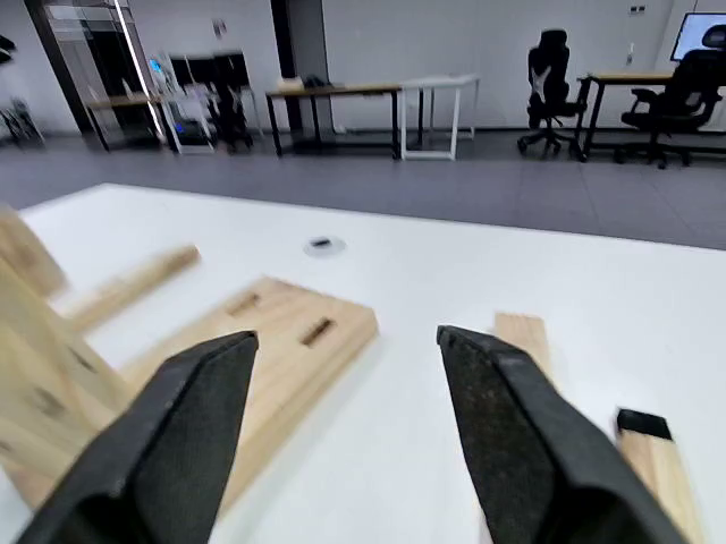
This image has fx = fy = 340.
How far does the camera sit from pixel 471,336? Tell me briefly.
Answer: The z-distance from the camera to pixel 471,336 is 8.5 cm.
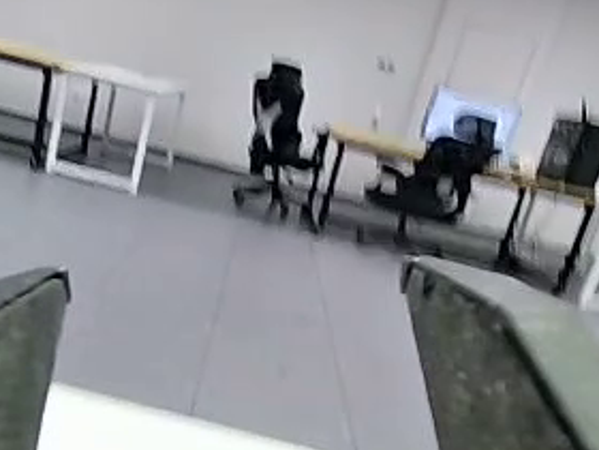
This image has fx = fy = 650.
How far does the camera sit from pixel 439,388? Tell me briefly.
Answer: The z-distance from the camera to pixel 439,388 is 9.0 cm.
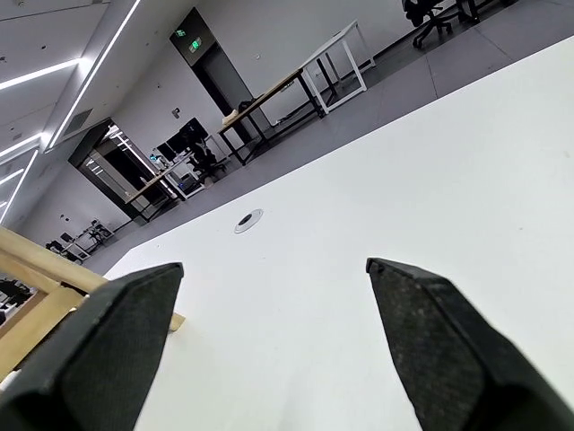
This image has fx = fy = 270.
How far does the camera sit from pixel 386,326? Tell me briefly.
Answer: The z-distance from the camera to pixel 386,326 is 9.2 cm.
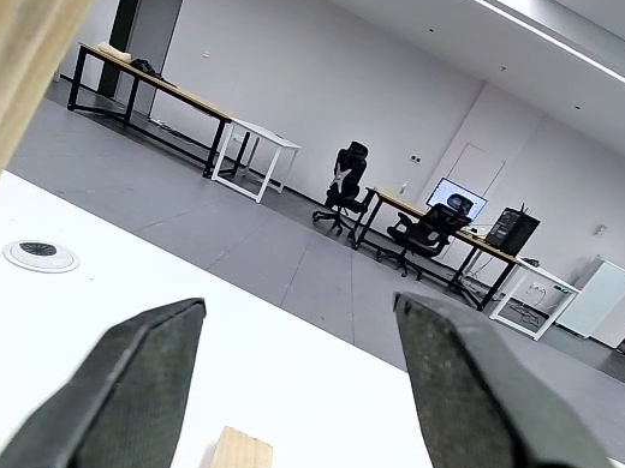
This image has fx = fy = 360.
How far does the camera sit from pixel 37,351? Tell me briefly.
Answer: The z-distance from the camera to pixel 37,351 is 24.8 cm.
